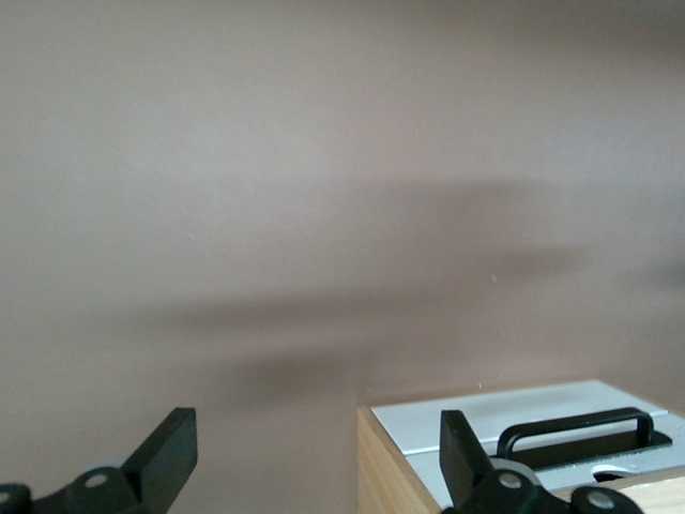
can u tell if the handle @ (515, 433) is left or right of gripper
It's right for the handle @ (515, 433).
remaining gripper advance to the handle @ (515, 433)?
203 millimetres along the approach axis.
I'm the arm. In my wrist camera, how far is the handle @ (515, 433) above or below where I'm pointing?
Jog 112 millimetres down.
